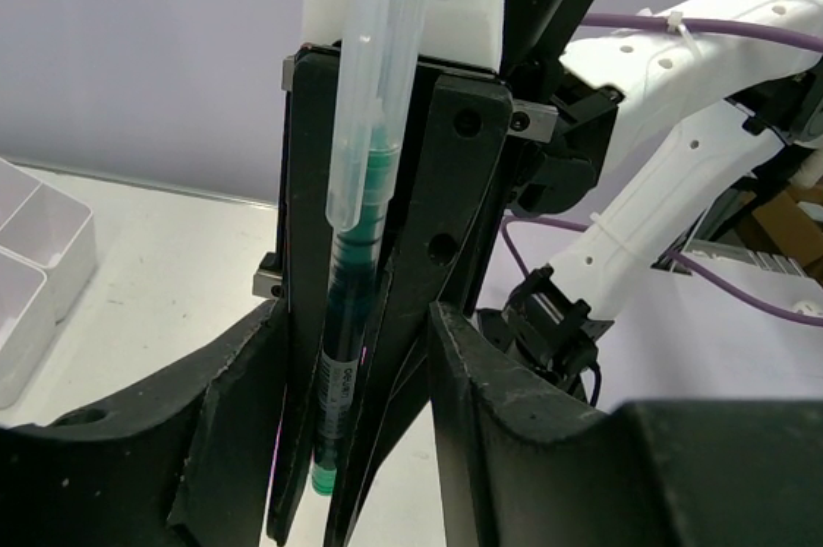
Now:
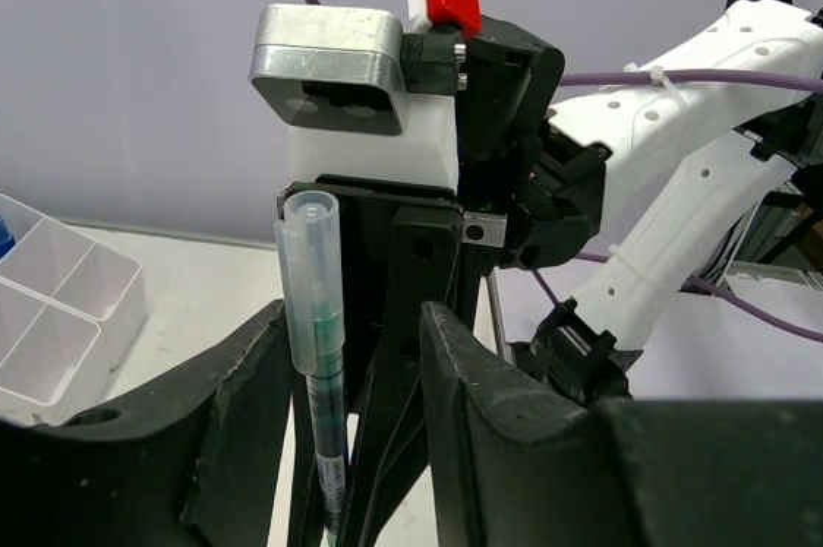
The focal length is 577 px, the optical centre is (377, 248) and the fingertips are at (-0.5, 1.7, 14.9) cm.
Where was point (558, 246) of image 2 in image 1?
[562, 190]
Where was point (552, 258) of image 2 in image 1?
[554, 202]
